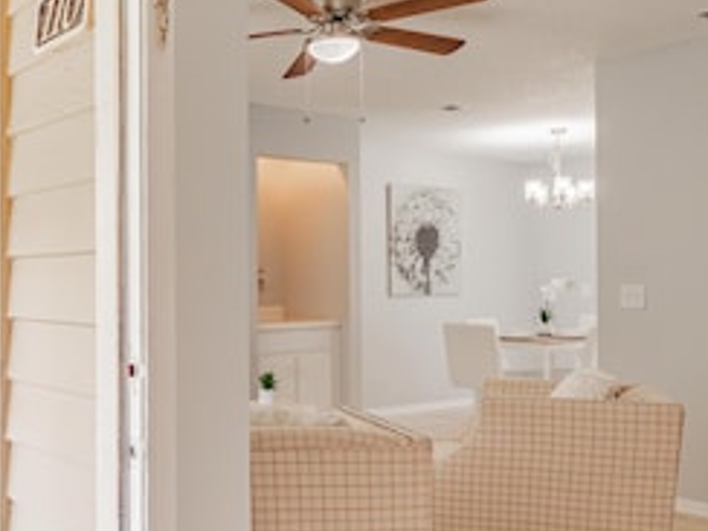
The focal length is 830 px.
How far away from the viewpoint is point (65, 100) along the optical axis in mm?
1654

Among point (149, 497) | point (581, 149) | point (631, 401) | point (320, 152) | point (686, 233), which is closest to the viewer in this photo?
point (149, 497)

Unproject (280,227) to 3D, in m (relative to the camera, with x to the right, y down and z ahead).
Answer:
(-0.69, -0.33, 7.40)

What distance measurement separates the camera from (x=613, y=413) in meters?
3.24

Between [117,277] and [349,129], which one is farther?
[349,129]

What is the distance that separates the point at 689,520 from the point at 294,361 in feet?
8.37

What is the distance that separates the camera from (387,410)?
740 cm

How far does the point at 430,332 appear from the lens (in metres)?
7.91

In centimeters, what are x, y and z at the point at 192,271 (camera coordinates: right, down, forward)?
(-28, 1, 142)

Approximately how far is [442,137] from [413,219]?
74 centimetres

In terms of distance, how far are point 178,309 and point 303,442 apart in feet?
3.33

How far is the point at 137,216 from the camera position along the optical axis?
135 centimetres

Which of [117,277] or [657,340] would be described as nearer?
[117,277]

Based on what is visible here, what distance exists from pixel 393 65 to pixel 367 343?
278 centimetres

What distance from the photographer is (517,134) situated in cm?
756

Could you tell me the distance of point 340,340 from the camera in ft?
21.9

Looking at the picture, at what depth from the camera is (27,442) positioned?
1.75m

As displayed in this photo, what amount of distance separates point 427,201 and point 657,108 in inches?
117

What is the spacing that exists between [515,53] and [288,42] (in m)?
1.28

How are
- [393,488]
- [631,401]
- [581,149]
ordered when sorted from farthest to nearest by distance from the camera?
[581,149], [631,401], [393,488]

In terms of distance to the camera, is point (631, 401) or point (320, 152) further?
point (320, 152)

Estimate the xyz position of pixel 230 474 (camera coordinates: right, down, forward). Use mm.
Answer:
(-225, 375, 1478)

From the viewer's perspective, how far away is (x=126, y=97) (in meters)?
1.36
